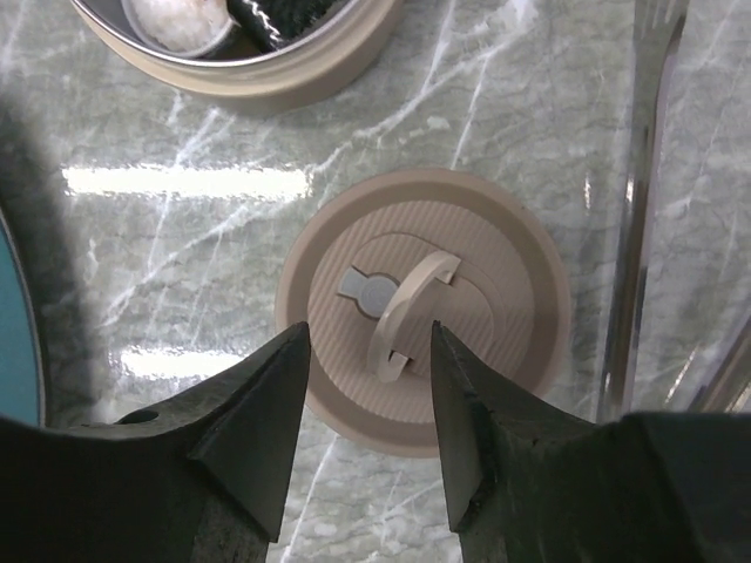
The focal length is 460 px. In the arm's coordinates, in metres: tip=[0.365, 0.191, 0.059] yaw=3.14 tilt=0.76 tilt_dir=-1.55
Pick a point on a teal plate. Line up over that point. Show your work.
Teal plate: pixel (21, 360)
Going straight down, the gripper lands at: (373, 316)
Error right in the picture ≈ -0.140 m
Error up in the picture ≈ -0.017 m
Picture right, in the arm's axes = (cos(yaw), sin(yaw)) = (cos(3.14), sin(3.14)) = (-1.000, 0.002)
Picture up, in the arm's axes = (-sin(yaw), cos(yaw)) = (-0.002, -1.000)
Move = error right × picture right + error up × picture up = -0.140 × (-1.000, 0.002) + (-0.017) × (-0.002, -1.000) = (0.140, 0.017) m
Target = tip + move = (0.365, 0.191) + (0.140, 0.017) = (0.505, 0.208) m
Length of the move = √(0.140² + 0.017²) = 0.141 m
Lined up before moving (within 0.02 m)? 0.141 ≥ 0.02, so no
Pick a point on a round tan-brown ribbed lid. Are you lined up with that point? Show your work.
Round tan-brown ribbed lid: pixel (413, 249)
Going straight down, the gripper lands at: (373, 316)
Error right in the picture ≈ 0.016 m
Error up in the picture ≈ 0.026 m
Picture right, in the arm's axes = (cos(yaw), sin(yaw)) = (cos(3.14), sin(3.14)) = (-1.000, 0.002)
Picture up, in the arm's axes = (-sin(yaw), cos(yaw)) = (-0.002, -1.000)
Move = error right × picture right + error up × picture up = 0.016 × (-1.000, 0.002) + 0.026 × (-0.002, -1.000) = (-0.016, -0.026) m
Target = tip + move = (0.365, 0.191) + (-0.016, -0.026) = (0.349, 0.165) m
Length of the move = √((-0.016)² + (-0.026)²) = 0.031 m
Lined up (within 0.02 m)? 0.031 ≥ 0.02, so no
